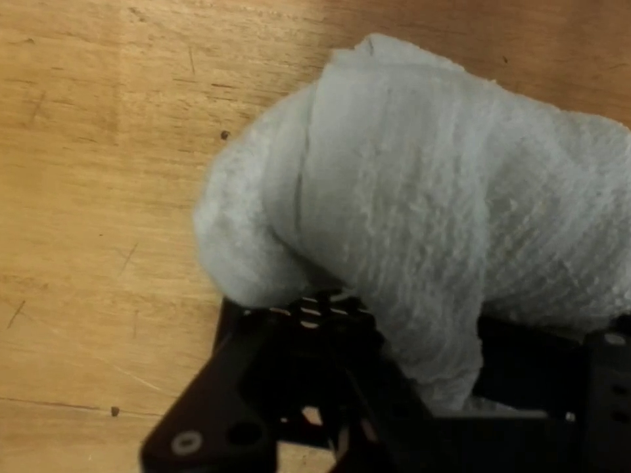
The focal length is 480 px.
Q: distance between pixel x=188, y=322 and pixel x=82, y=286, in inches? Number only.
2.3
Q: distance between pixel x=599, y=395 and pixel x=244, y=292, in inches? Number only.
3.3
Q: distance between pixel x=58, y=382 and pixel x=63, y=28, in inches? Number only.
7.4
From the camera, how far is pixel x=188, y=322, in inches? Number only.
10.6
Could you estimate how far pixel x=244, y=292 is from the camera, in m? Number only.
0.128
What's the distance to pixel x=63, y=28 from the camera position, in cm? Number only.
23.4
